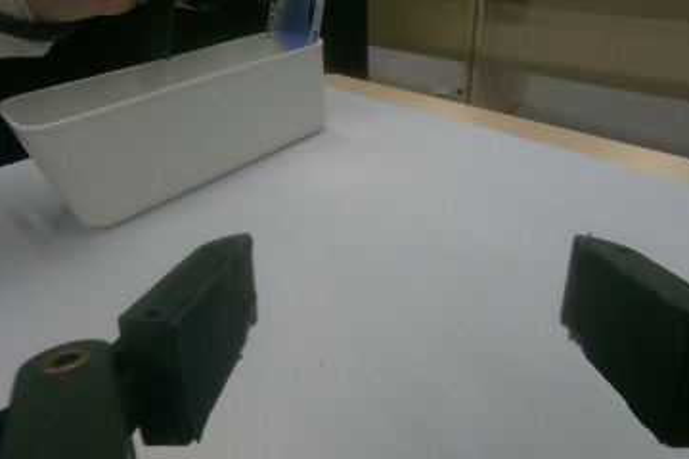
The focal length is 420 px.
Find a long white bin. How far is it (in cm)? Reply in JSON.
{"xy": [134, 132], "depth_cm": 32.4}
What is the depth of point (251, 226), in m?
0.340
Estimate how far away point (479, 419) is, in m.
0.203
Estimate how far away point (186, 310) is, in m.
0.065
